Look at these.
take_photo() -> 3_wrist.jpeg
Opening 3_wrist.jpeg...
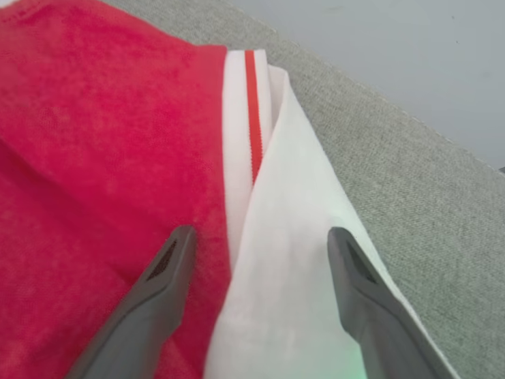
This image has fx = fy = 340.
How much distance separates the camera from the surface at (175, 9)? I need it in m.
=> ~0.158m.
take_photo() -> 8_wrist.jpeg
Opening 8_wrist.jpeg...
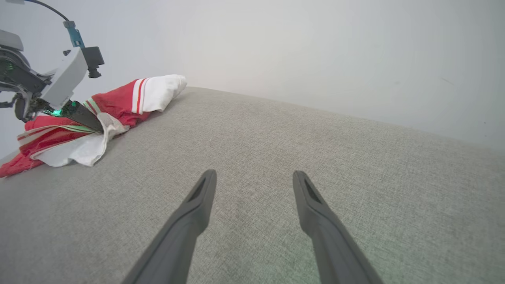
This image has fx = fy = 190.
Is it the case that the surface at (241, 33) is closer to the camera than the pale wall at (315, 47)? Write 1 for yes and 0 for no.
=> 0
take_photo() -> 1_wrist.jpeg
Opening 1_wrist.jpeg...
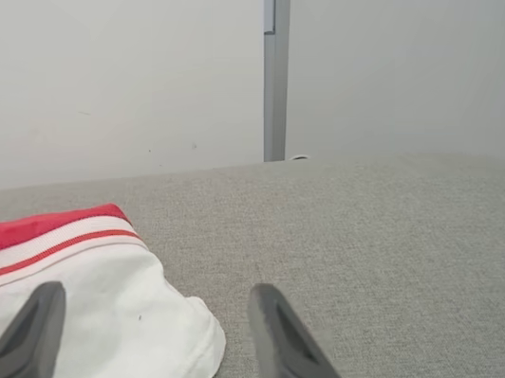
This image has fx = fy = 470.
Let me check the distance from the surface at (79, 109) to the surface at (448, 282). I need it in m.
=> ~0.508m.
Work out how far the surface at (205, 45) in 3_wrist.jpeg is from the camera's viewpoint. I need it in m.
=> ~0.158m.
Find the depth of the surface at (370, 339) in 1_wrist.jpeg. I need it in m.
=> ~0.272m.
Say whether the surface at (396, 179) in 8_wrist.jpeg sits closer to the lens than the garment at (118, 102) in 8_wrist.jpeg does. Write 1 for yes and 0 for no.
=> 1
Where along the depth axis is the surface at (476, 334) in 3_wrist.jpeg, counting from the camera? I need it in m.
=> ~0.127m.
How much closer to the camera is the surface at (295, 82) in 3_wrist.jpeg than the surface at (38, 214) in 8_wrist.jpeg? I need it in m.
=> 0.043m.
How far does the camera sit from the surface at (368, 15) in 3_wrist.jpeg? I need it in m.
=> ~0.290m.
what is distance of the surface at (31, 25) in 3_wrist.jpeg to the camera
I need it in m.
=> ~0.142m.
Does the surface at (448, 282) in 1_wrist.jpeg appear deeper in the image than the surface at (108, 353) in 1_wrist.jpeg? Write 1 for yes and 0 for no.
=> 1
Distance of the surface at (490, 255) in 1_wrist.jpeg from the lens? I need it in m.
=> ~0.352m.
